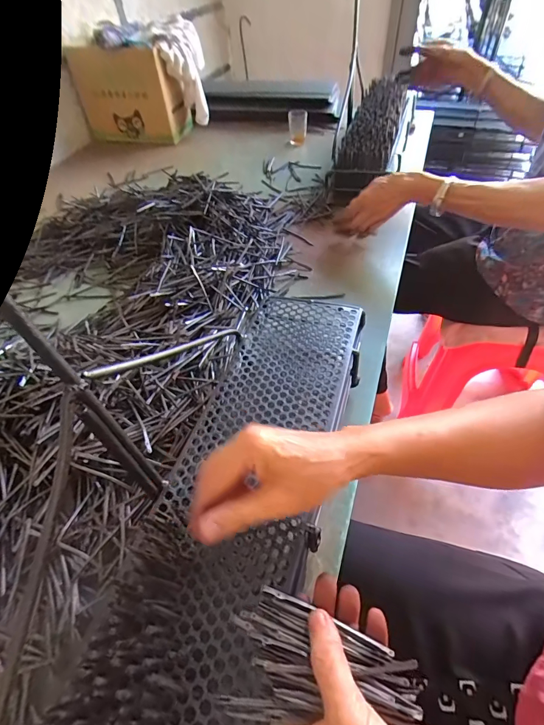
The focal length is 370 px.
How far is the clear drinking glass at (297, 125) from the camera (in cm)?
107.8
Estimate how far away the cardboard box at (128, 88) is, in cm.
115.2
